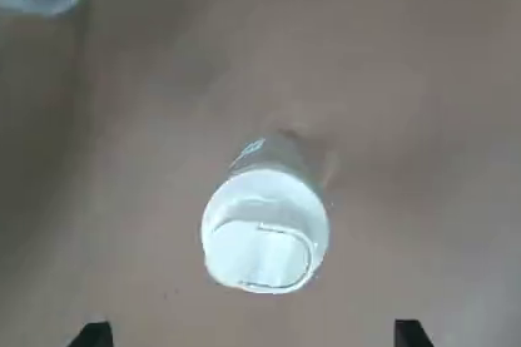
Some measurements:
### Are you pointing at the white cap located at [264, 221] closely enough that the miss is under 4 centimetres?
yes

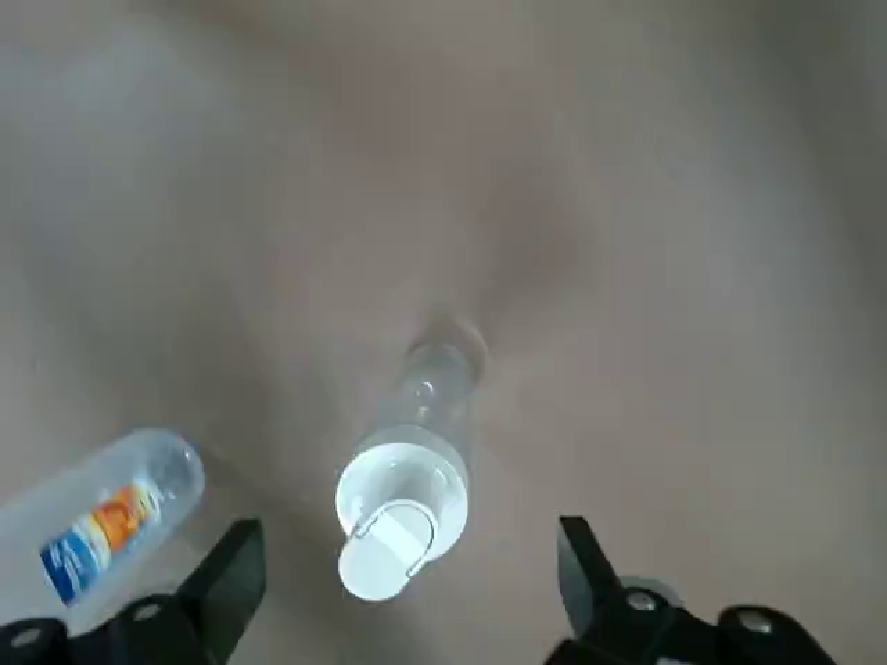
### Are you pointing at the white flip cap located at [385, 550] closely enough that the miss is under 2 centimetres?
no

